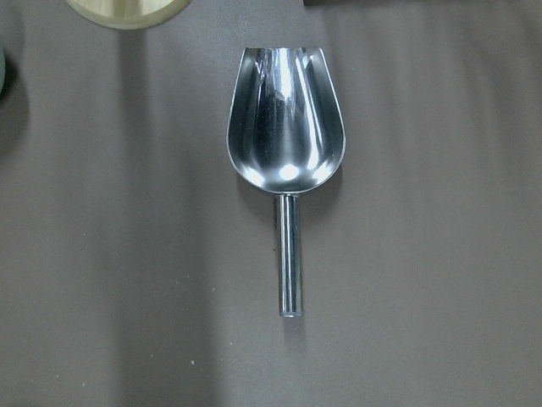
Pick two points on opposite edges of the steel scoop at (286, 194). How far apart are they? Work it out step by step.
Actual span ≈ 23.1 cm
Edge pixels: (286, 47), (286, 316)
Span in the image = 316 - 47 = 269 px
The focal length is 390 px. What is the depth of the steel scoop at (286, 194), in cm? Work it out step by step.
Distance from the camera = focal length × actual span / span in the image = 390 × 23.1 / 269 = 33.5 cm
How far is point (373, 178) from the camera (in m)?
0.357
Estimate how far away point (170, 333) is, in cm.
34.6
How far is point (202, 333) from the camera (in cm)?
34.6
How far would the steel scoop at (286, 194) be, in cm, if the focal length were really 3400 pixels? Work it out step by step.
Distance from the camera = focal length × actual span / span in the image = 3400 × 23.1 / 269 = 292.0 cm
